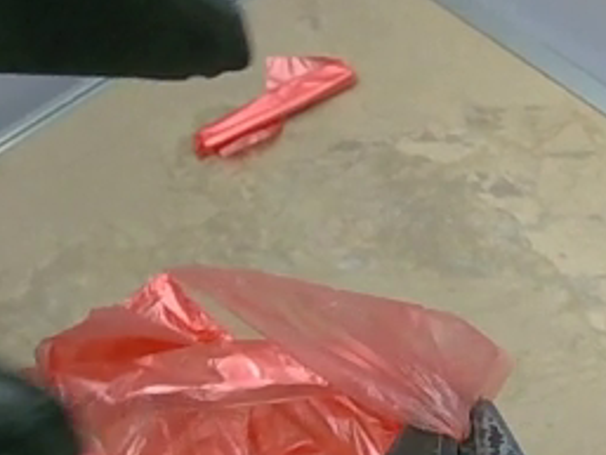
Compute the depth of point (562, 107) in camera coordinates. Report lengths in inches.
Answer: about 25.2 inches
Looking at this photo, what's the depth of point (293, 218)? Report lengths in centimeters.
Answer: about 62.1 centimeters
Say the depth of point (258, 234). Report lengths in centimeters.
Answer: about 61.7 centimeters
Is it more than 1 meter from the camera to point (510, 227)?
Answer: no
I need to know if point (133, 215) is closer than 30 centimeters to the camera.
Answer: no
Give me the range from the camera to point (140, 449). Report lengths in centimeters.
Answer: about 16.4 centimeters
